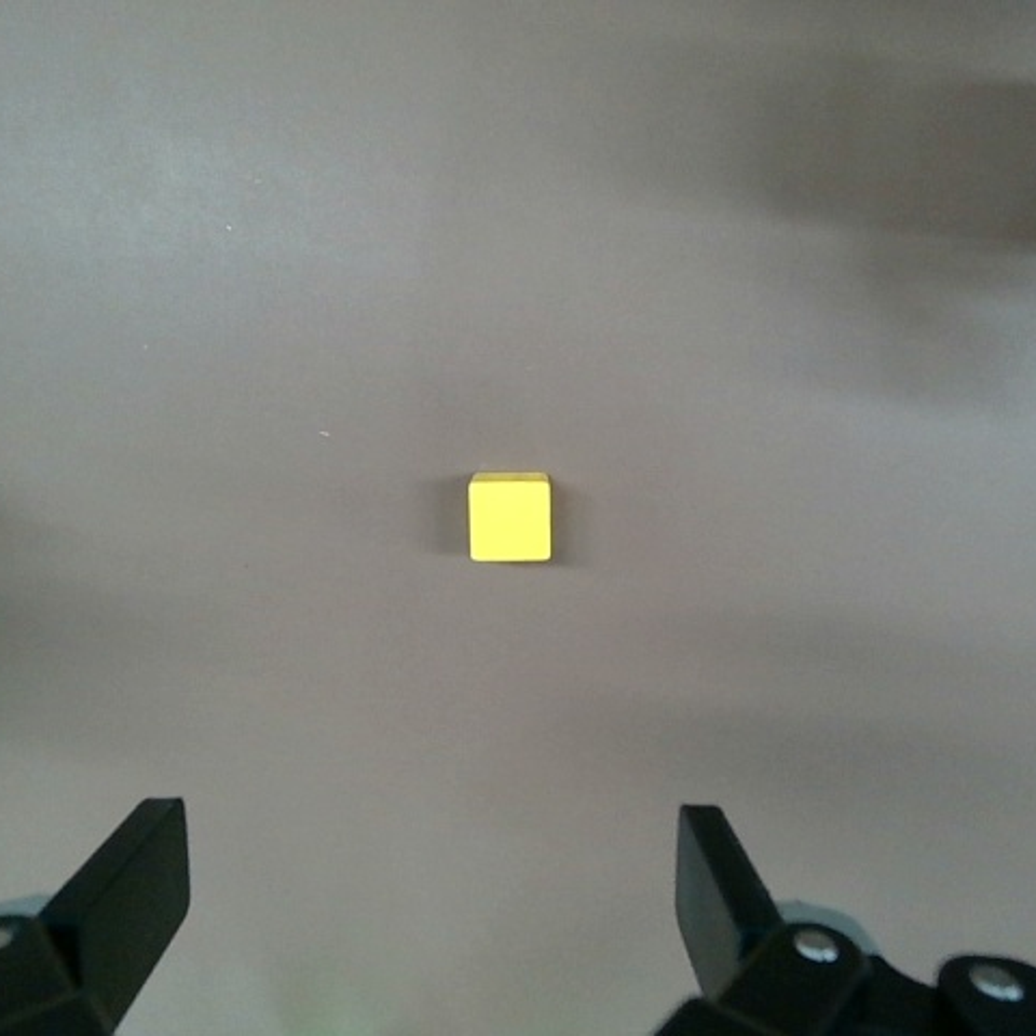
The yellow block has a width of 49 millimeters.
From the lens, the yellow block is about 516 millimeters away.
